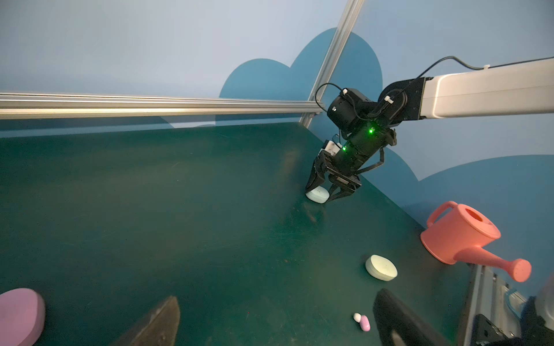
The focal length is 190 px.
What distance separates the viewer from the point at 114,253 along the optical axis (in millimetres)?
271

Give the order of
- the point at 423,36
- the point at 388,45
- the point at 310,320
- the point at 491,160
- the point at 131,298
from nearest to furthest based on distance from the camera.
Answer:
1. the point at 131,298
2. the point at 310,320
3. the point at 491,160
4. the point at 423,36
5. the point at 388,45

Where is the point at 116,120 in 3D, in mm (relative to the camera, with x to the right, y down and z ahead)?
(-339, -137, 420)

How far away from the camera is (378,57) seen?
57.7 cm

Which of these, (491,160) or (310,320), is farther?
(491,160)

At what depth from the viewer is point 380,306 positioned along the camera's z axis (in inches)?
3.43

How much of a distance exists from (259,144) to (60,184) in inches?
16.55

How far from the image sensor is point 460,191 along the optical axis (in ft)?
1.692

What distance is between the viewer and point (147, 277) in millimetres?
265

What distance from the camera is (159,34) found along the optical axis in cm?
38.1

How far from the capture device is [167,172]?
394mm

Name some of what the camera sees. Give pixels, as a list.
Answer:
- pink case (17,314)

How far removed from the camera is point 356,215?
50.8cm

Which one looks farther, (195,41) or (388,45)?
(388,45)

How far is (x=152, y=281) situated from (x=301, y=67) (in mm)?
658

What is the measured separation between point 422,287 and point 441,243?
12.9cm

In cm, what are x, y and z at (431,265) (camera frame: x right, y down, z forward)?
(39.1, 17.7, 47.7)

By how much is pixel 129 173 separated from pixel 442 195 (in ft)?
2.522
